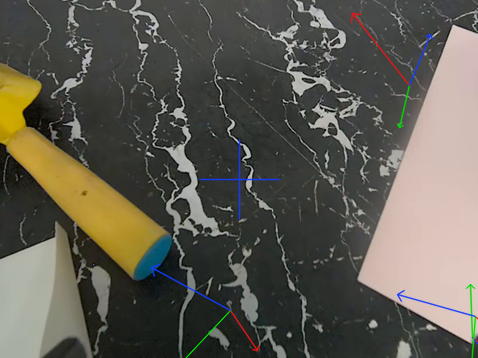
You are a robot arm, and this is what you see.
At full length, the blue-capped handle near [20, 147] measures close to 10.5 centimetres.
